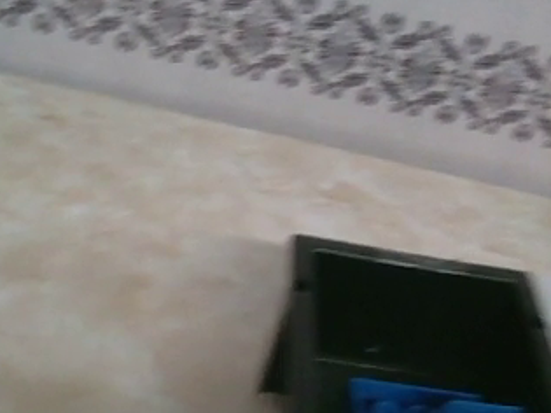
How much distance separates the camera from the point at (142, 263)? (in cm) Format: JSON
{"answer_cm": 40.1}
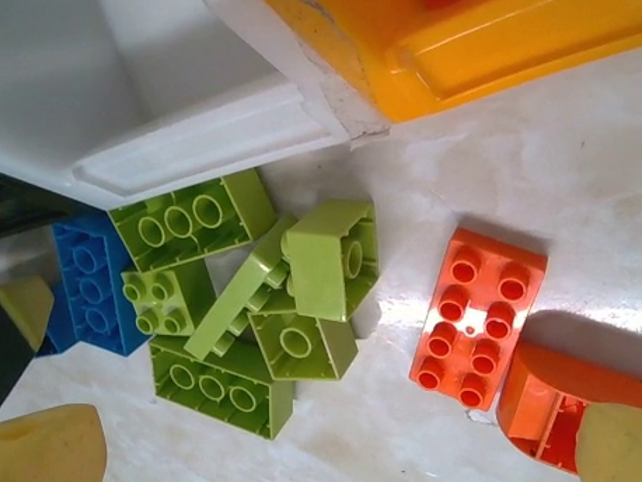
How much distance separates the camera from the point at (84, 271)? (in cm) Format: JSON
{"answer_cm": 24.8}
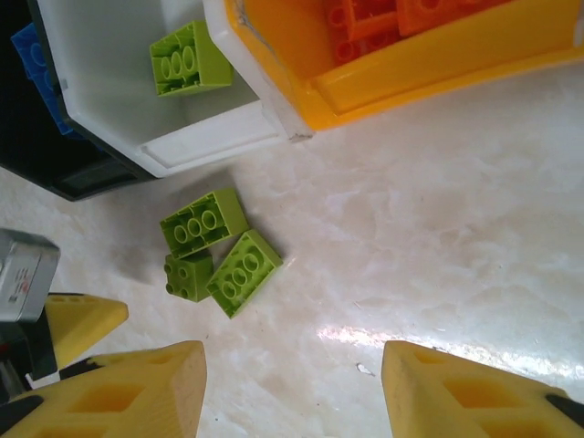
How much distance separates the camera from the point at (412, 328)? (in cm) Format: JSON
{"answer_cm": 20.3}
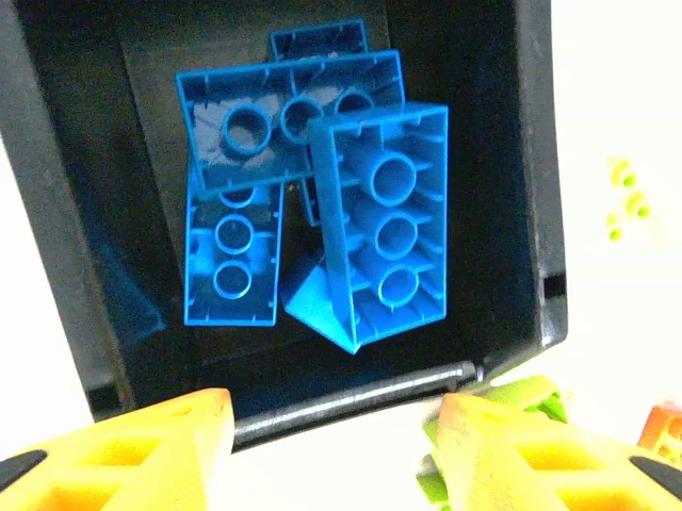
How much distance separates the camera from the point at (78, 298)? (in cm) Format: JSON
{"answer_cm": 8.6}
